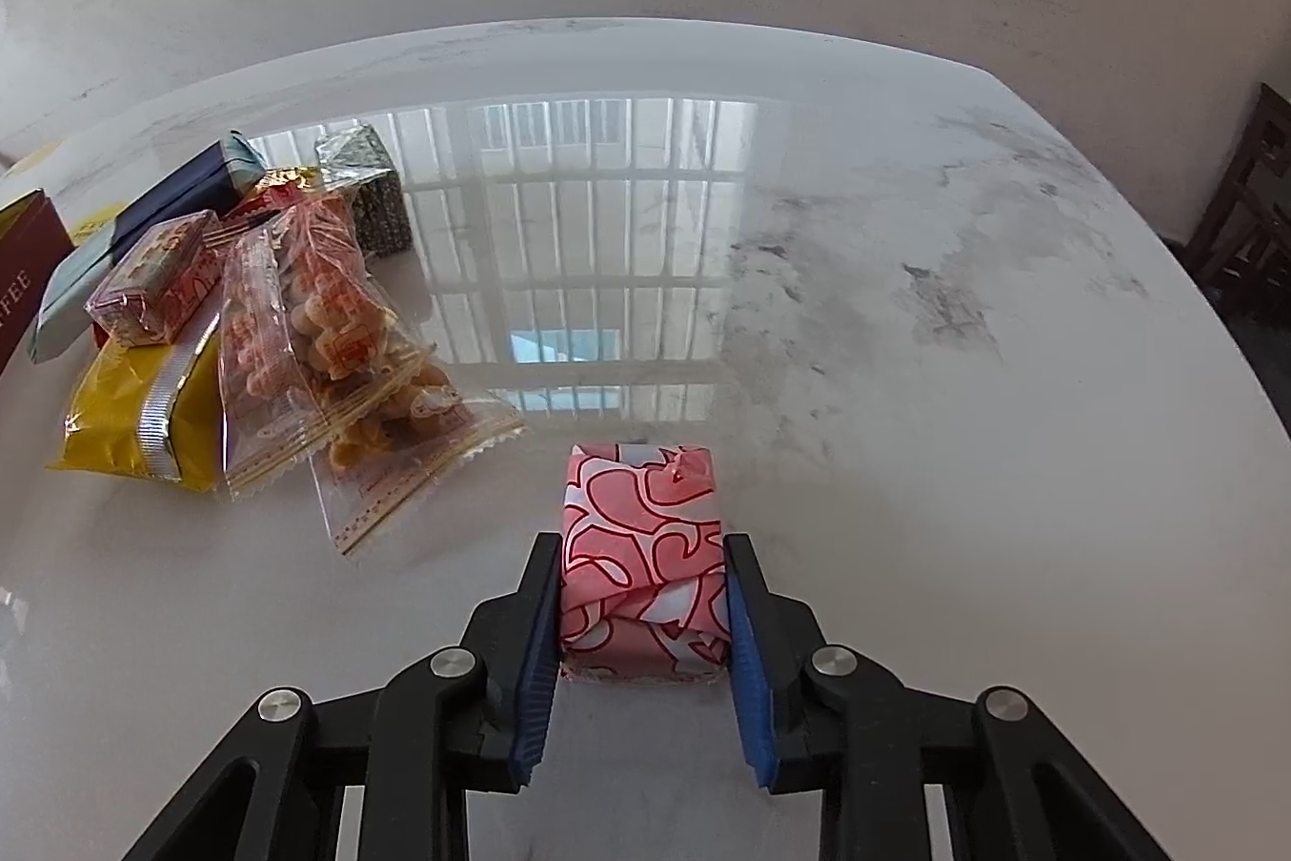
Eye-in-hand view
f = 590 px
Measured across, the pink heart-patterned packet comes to 3.0 centimeters.
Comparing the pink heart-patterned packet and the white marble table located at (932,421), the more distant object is the white marble table.
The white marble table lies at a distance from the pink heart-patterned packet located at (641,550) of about 10.4 centimeters.
